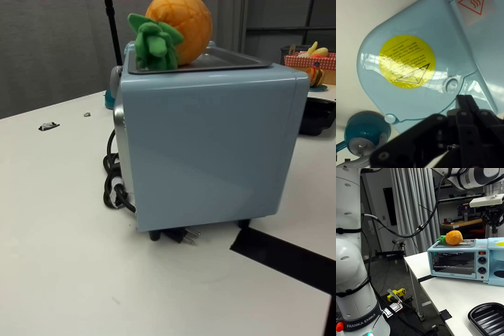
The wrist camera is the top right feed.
In this picture, how far from the camera is the large yellow sticker seen at (407, 61)? 0.195 m
For a 0.1 m opening, is the large yellow sticker seen at (407, 61) narrow enough? Yes
Depth comparison between the teal kettle seen at (367, 127) and the small round button-like dimple seen at (452, 85): which is farther? The teal kettle
